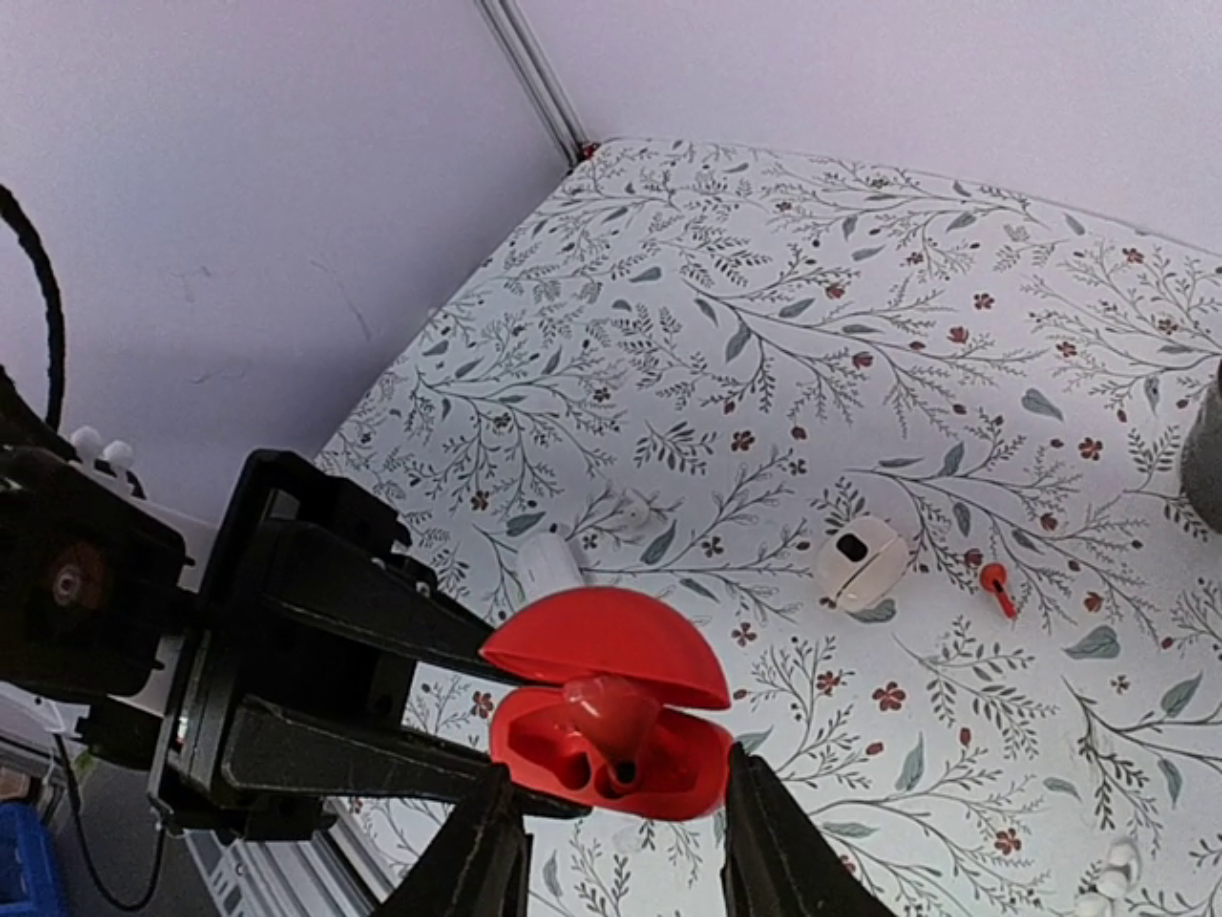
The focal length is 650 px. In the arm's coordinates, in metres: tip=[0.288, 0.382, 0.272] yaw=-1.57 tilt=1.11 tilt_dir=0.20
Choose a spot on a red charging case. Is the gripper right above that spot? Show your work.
Red charging case: pixel (579, 635)
Where the gripper would land: (650, 794)
Error right in the image ≈ -0.005 m
Error up in the image ≈ 0.026 m
Image right, in the arm's axes = (cos(yaw), sin(yaw)) = (cos(-1.57), sin(-1.57)) = (0.001, -1.000)
Image up, in the arm's axes = (-sin(yaw), cos(yaw)) = (1.000, 0.001)
Move = error right × image right + error up × image up = -0.005 × (0.001, -1.000) + 0.026 × (1.000, 0.001) = (0.026, 0.005) m
Target = tip + move = (0.288, 0.382) + (0.026, 0.005) = (0.314, 0.387) m
Distance to move = √(0.026² + 0.005²) = 0.026 m
Lined up (within 0.02 m)? 0.026 ≥ 0.02, so no
